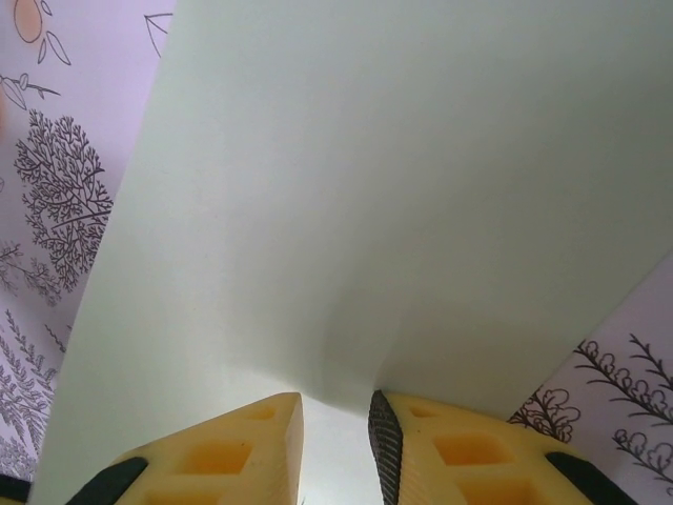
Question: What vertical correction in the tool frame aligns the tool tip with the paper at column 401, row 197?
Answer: Roughly 49 mm up.

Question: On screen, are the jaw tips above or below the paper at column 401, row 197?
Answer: The jaw tips appear below the paper at column 401, row 197 in the picture.

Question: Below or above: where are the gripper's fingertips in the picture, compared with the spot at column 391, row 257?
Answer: The gripper's fingertips appear below the spot at column 391, row 257 in the picture.

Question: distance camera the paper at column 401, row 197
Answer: Roughly 74 mm from the viewpoint.

